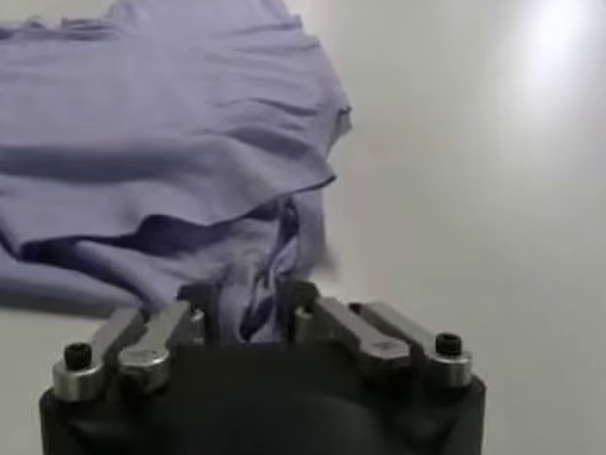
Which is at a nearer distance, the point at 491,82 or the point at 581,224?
the point at 581,224

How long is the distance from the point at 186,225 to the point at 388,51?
250 millimetres

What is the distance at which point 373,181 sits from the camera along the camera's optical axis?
0.973ft

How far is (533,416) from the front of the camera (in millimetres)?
193

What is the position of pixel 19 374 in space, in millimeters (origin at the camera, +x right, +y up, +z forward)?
(-103, -53, 200)

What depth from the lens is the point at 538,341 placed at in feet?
0.711

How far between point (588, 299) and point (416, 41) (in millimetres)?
279

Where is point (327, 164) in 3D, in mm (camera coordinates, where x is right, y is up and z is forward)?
(12, 33, 296)

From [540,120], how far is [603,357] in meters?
0.182

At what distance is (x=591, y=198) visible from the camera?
0.287 meters

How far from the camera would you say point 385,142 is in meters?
0.328

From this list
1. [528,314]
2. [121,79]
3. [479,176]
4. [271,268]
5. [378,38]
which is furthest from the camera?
[378,38]

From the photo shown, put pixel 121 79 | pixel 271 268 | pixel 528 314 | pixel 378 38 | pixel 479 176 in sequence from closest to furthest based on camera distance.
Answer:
pixel 528 314, pixel 271 268, pixel 479 176, pixel 121 79, pixel 378 38

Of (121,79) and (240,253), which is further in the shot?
(121,79)

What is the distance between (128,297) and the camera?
251mm

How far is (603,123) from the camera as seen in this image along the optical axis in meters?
0.347

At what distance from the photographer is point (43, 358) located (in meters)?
0.206

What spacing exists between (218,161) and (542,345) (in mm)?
168

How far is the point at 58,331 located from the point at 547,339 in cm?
18.6

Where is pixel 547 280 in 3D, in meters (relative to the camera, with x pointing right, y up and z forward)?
(0.101, -0.022, 0.242)

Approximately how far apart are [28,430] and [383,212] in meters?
0.177

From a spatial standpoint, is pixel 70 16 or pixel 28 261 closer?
pixel 28 261

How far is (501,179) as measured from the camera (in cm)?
29.9
